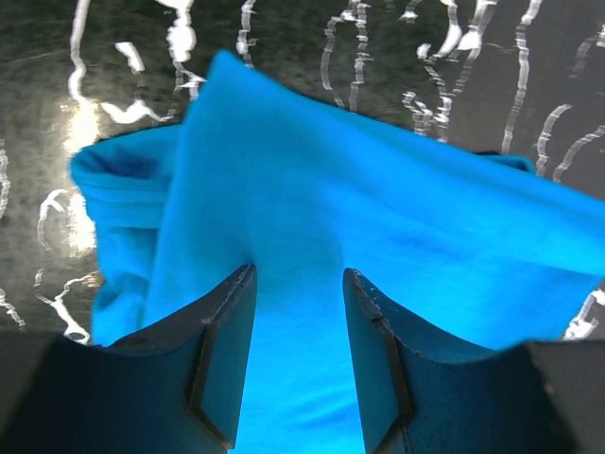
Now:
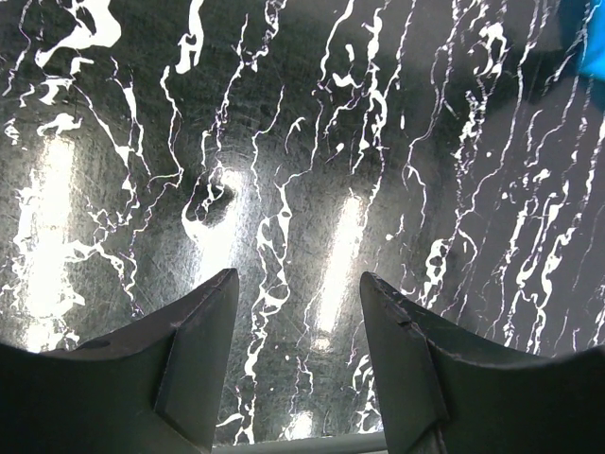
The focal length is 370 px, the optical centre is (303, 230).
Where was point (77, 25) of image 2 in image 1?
out of view
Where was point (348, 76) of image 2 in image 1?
[137, 102]
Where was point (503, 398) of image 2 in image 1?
on the gripper
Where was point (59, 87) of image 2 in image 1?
out of view
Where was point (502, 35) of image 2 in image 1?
out of view
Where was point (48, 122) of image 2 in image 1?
out of view
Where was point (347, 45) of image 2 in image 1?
[120, 44]
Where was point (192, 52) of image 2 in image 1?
out of view
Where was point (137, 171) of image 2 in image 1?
out of view
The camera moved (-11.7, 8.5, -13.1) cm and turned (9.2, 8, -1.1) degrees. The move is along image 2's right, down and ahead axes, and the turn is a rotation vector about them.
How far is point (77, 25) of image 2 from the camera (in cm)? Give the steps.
Match in image 1: out of view, so can't triangulate
Depth ~ 20.3 cm
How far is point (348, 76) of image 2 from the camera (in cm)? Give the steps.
Match in image 1: (137, 102)
Lens distortion: small
Without the rotation = (137, 102) rotated by (-9.2, -8, 1.1) degrees = (82, 155)
Shift in x = 82 - 348 = -266 px
Pixels from centre = 82 - 303 = -221 px
Depth = (focal length * move right - pixels from centre * move ahead) / shift = (370 * (-11.7) - (-221) * (-13.1)) / (-266) = (-4329 - 2895.1) / (-266) = -7224.1 / (-266) = 27.2 cm
